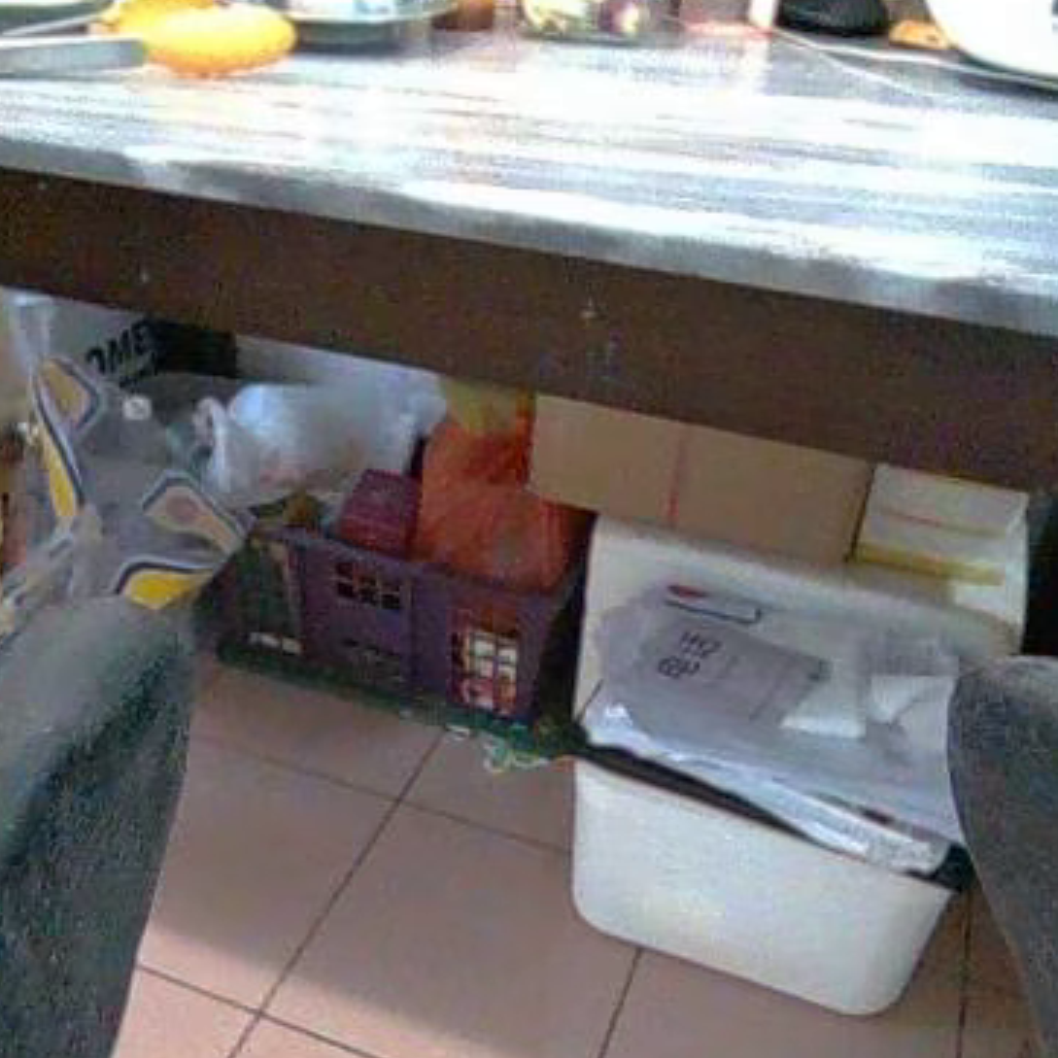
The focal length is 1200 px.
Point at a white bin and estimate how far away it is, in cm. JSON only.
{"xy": [683, 878], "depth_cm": 97.4}
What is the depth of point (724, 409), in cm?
53.6
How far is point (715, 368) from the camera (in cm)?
52.4
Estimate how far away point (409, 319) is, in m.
0.564
